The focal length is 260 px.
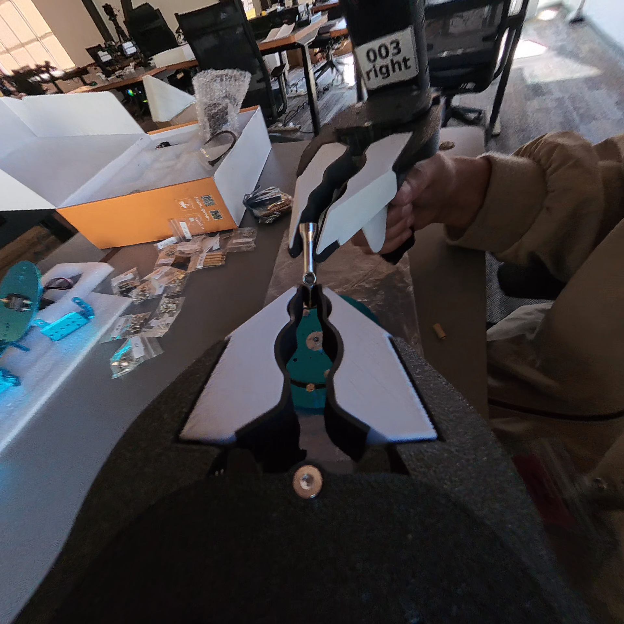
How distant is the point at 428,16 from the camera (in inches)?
58.20

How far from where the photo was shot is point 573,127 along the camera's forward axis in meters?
1.804

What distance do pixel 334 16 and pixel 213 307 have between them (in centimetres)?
424.0

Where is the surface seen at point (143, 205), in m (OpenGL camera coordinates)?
(-0.264, 0.167, -0.411)

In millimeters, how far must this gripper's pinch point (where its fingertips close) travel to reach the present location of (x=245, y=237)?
305

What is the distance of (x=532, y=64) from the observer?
264.1cm

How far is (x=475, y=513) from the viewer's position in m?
0.050

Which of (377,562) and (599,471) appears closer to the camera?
(377,562)

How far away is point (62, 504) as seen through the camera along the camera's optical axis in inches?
8.83

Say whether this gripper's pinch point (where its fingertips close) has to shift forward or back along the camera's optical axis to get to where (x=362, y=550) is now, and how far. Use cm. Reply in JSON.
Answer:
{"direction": "back", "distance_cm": 11.0}

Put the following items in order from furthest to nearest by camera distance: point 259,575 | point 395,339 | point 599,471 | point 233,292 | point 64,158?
1. point 64,158
2. point 233,292
3. point 599,471
4. point 395,339
5. point 259,575

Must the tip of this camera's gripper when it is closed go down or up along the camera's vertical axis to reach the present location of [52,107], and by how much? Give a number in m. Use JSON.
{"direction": "up", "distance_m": 0.453}

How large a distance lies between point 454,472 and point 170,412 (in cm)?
7.0

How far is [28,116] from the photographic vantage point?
616 mm

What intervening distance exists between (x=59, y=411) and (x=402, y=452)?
37.8cm

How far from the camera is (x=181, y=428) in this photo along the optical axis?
0.065 meters

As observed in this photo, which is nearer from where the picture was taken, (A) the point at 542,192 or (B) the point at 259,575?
(B) the point at 259,575

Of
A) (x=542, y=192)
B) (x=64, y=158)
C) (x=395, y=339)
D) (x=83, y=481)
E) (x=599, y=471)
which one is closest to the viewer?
(x=395, y=339)

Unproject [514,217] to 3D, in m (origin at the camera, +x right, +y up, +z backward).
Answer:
(0.207, 0.096, -0.266)

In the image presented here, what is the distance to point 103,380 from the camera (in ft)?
0.980

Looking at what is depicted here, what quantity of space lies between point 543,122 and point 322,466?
9.304 ft

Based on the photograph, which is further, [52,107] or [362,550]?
[52,107]

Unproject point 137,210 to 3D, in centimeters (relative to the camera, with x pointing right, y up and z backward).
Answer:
(-28.0, 16.2, -42.0)

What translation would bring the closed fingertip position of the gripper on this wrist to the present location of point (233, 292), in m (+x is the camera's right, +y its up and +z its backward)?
(-0.104, 0.012, -0.194)

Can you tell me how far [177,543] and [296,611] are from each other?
21mm

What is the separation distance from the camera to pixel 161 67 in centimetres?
222.3

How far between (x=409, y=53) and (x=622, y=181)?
0.765ft
